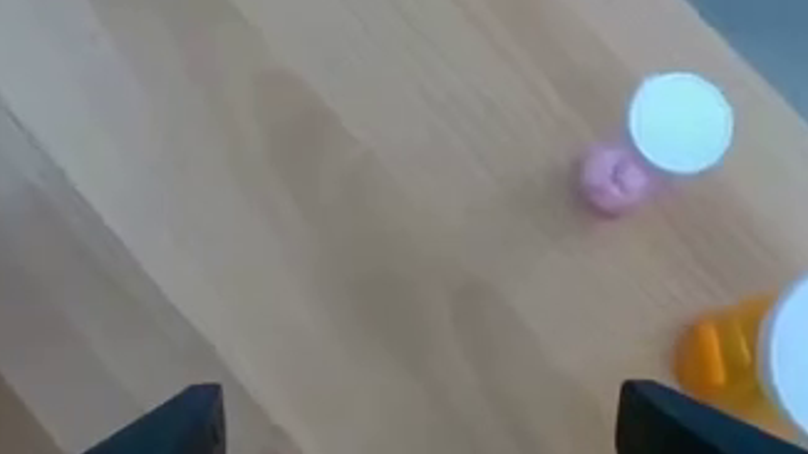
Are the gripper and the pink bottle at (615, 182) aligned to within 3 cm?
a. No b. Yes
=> a
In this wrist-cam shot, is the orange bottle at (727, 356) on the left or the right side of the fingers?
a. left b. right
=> b
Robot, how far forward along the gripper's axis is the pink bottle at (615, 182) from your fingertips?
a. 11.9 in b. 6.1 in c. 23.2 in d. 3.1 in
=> b
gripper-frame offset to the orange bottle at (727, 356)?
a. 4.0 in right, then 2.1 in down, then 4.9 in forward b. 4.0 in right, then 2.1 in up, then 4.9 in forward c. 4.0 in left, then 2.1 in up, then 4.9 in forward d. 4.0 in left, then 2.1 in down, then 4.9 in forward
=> a
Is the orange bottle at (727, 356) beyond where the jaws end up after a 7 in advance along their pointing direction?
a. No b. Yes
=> a
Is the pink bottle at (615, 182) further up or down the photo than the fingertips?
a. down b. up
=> b
